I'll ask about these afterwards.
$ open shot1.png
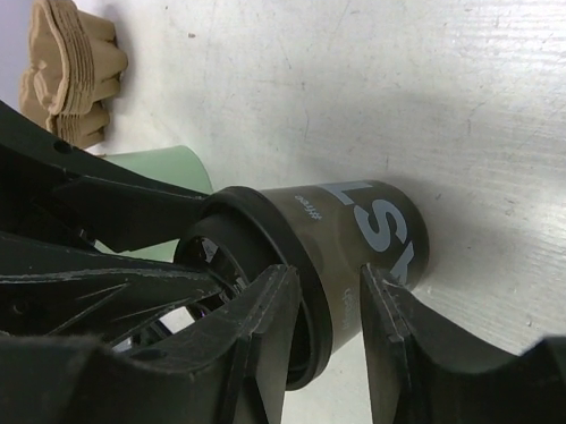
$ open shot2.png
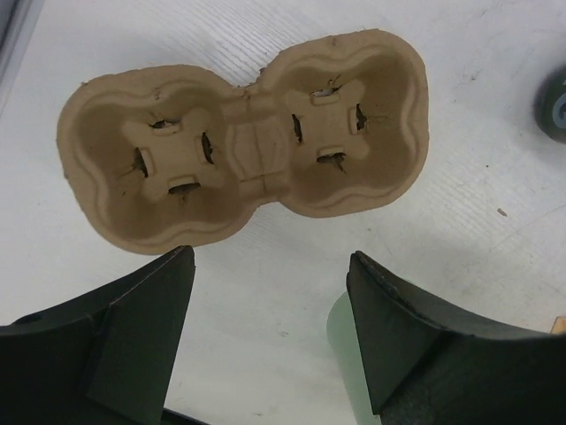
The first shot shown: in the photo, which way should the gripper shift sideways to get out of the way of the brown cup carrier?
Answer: right
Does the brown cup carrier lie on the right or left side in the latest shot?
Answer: left
